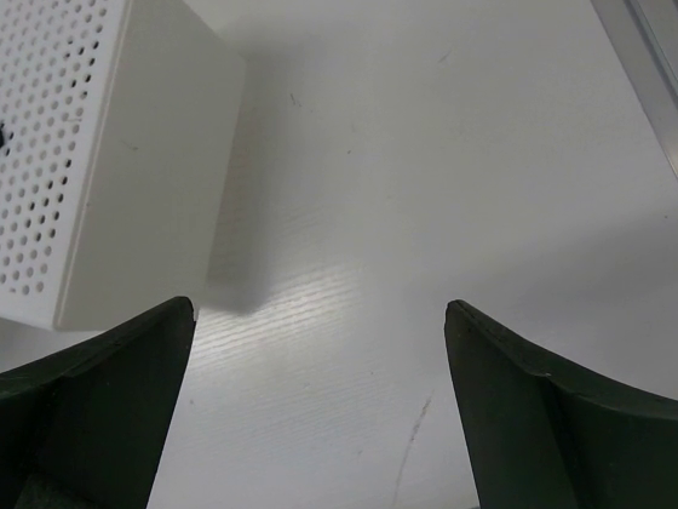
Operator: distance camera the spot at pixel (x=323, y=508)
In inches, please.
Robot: Around 14.2 inches
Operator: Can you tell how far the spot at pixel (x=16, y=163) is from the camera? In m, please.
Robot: Around 0.251 metres
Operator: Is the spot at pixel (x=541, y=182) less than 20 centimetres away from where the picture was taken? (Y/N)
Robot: N
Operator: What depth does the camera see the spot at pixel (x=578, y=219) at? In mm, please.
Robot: Around 339 millimetres
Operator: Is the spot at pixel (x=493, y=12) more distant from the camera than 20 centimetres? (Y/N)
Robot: Y
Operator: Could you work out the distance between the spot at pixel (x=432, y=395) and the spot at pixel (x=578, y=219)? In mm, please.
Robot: Around 164 millimetres
